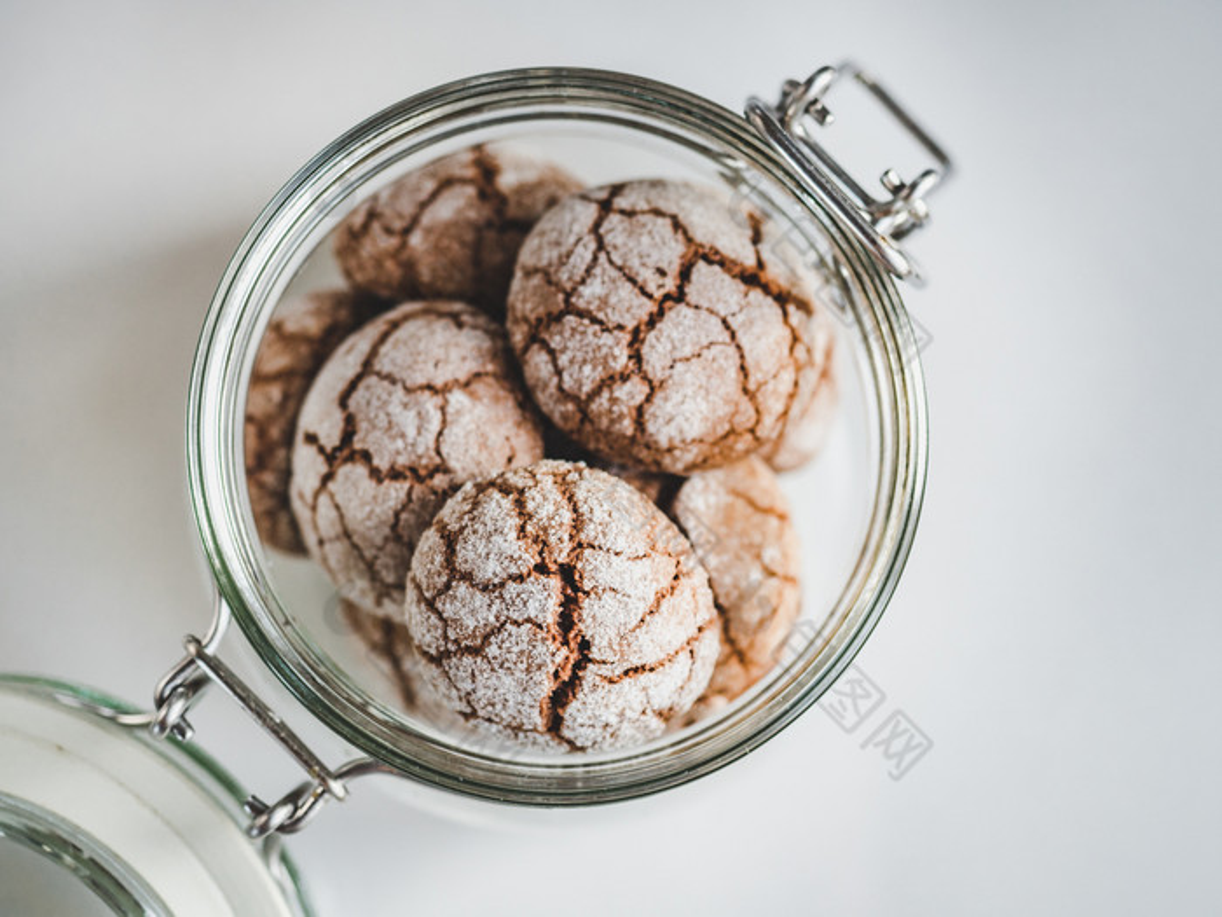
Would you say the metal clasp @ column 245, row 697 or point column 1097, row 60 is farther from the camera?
Farther: point column 1097, row 60
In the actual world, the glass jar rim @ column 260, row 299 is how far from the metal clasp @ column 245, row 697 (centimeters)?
Estimated: 6.1 centimeters.
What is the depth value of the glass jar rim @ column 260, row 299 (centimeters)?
20.2 centimeters or so.
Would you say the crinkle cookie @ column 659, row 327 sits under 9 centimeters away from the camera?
nope
